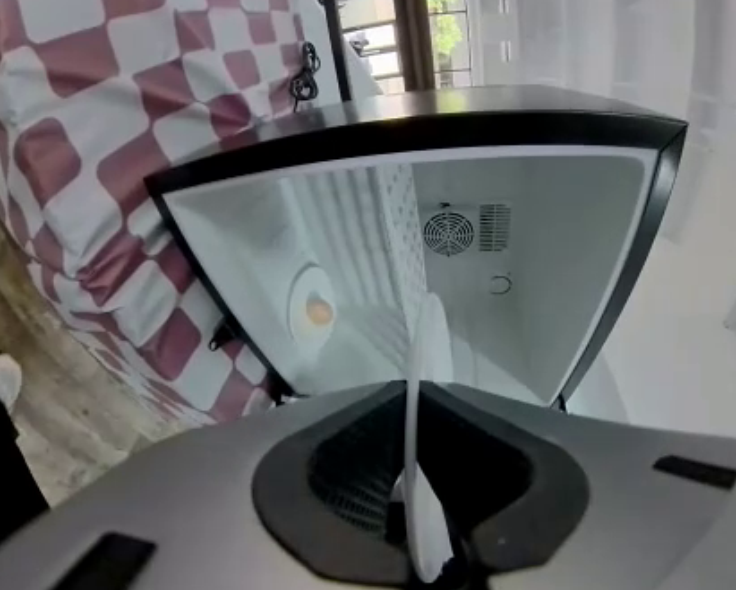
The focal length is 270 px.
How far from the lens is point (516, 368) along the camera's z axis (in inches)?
15.28

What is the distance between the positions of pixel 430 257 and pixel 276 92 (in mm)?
422

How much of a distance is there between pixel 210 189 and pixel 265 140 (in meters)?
0.075

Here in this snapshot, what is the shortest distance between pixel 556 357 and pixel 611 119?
11.56 inches

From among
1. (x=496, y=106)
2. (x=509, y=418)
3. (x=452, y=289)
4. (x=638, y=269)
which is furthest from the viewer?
(x=452, y=289)

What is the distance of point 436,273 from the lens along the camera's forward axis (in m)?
0.467

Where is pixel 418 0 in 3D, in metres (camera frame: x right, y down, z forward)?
(0.087, -0.661, 0.394)

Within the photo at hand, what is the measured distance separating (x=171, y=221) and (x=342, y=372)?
343 mm

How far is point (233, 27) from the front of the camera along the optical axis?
0.285 metres

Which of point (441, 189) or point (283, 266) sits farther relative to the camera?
point (283, 266)

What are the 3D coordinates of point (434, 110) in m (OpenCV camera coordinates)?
(0.039, -0.115, 0.142)

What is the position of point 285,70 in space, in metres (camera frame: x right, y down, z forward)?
(-0.181, -0.433, 0.426)

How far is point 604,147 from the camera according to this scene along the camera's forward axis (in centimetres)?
11.1

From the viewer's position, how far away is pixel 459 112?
12.8 cm

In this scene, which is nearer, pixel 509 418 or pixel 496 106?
pixel 509 418

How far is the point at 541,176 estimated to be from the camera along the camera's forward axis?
0.938 feet

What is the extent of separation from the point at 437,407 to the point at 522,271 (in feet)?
1.332

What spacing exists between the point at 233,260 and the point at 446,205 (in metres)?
0.302

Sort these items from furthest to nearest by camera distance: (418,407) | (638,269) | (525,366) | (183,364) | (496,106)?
(525,366) → (183,364) → (638,269) → (496,106) → (418,407)

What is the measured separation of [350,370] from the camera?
47.3 centimetres

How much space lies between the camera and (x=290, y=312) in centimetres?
43.2

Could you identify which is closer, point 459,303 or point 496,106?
point 496,106

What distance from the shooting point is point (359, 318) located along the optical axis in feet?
1.822
